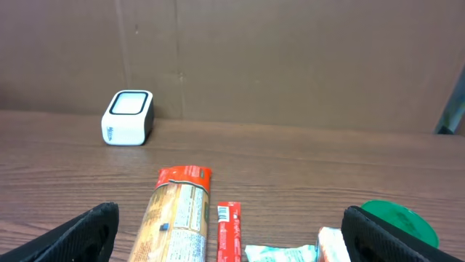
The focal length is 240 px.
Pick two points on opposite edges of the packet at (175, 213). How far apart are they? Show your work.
Real span ≈ 8.1 cm
Opposite edges: (145, 212), (207, 216)
Span in the image = √((207 - 145)² + (216 - 212)²) = 62 px
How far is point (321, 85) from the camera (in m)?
0.579
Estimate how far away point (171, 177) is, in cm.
35.7
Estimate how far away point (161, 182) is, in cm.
35.5
